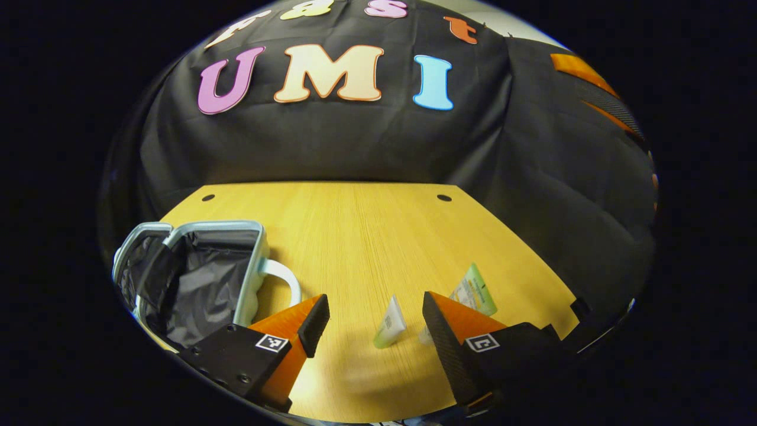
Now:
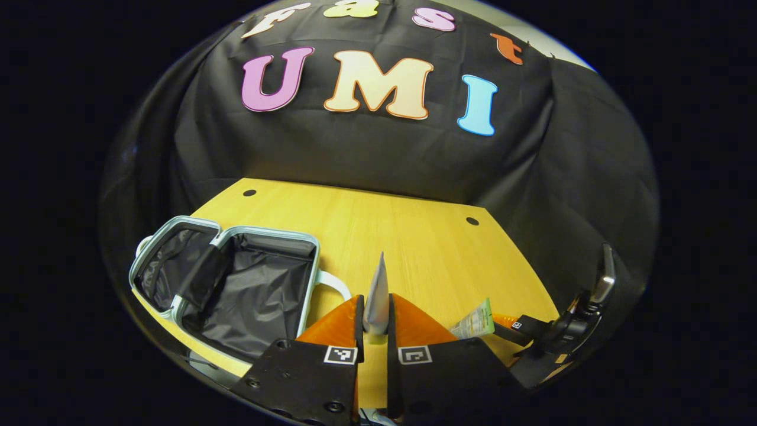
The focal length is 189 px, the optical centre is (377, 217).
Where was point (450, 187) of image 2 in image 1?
[415, 168]
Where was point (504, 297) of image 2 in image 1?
[492, 269]
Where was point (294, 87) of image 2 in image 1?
[245, 84]
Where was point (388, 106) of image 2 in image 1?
[339, 91]
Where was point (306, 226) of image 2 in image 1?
[261, 220]
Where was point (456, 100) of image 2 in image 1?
[410, 79]
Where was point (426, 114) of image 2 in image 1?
[379, 94]
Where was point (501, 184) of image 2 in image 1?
[469, 159]
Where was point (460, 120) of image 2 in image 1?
[416, 98]
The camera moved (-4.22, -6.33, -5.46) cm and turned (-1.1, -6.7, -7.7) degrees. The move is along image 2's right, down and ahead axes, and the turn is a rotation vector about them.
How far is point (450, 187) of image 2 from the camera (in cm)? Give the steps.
In image 1: (415, 168)
Lens distortion: too large to triangulate
Estimated depth ≈ 72.5 cm
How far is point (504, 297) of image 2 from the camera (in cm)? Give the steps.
In image 1: (492, 269)
Lens distortion: too large to triangulate
Estimated depth ≈ 35.2 cm
